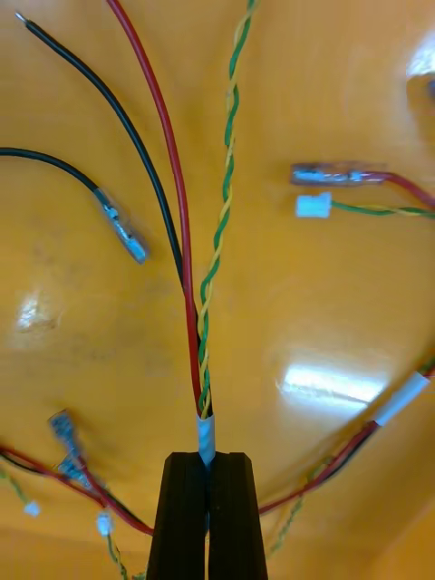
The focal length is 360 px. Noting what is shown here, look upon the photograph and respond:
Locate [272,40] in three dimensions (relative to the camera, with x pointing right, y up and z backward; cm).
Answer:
(1.4, 5.5, -7.8)

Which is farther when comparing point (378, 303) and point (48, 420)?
point (48, 420)

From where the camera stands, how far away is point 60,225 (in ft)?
0.327

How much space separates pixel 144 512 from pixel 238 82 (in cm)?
17.6

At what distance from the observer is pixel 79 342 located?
119 mm

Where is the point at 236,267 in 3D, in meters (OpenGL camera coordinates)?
(0.008, 0.006, -0.104)

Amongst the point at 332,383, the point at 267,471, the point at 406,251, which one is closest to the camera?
the point at 406,251

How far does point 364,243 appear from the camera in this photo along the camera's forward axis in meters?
0.099

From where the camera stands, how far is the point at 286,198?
94 millimetres

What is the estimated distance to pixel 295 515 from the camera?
161 mm

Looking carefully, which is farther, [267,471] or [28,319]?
[267,471]

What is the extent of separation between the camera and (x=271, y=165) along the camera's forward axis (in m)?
0.090

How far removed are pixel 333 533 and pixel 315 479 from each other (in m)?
0.051

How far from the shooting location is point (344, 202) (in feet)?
0.306

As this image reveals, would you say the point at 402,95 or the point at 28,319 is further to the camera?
the point at 28,319

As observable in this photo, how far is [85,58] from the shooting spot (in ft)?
0.264

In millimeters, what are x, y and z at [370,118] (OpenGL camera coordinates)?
(38, 41, -85)

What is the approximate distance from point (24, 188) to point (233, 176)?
0.184ft

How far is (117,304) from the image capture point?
0.111m

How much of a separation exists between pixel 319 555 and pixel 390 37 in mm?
214

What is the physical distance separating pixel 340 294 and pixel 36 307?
9.4cm

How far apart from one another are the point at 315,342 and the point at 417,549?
0.123m

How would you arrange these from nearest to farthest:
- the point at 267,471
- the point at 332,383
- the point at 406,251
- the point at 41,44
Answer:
the point at 41,44 < the point at 406,251 < the point at 332,383 < the point at 267,471
